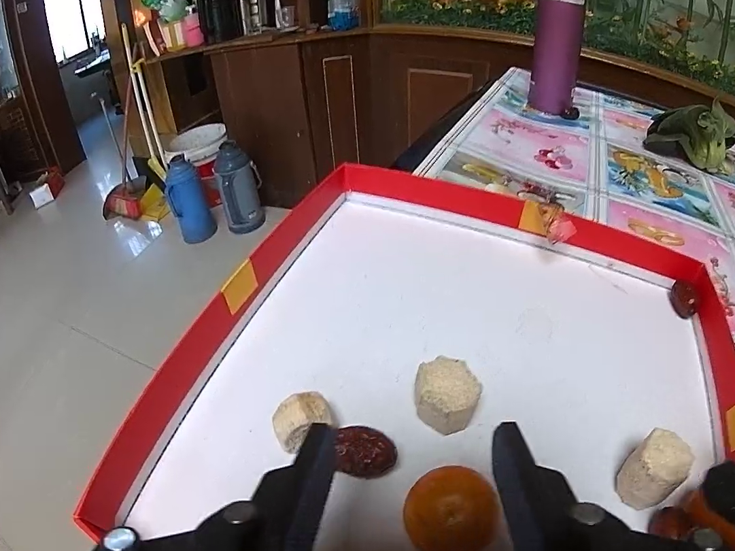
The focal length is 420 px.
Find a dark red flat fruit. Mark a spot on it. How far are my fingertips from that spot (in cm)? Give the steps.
Where the fingertips would meet: pixel (410, 439), depth ~ 13.1 cm
Dark red flat fruit: pixel (365, 451), depth ~ 14.9 cm
Ahead = object depth - fingertip depth = 14.9 - 13.1 = 1.8 cm
Right of the fingertips ~ -1.7 cm
Down from the fingertips ~ 1.0 cm
Straight-line distance = sqrt(ahead**2 + right**2 + down**2) = sqrt(1.8**2 + (-1.7)**2 + 1.0**2) = 2.7 cm
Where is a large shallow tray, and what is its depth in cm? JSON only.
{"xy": [158, 419], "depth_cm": 15.1}
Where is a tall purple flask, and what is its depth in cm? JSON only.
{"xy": [557, 38], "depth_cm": 40.3}
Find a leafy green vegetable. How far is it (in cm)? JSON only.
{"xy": [698, 137], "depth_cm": 37.4}
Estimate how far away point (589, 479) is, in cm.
15.9
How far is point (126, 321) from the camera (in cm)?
123.9
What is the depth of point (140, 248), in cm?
151.1
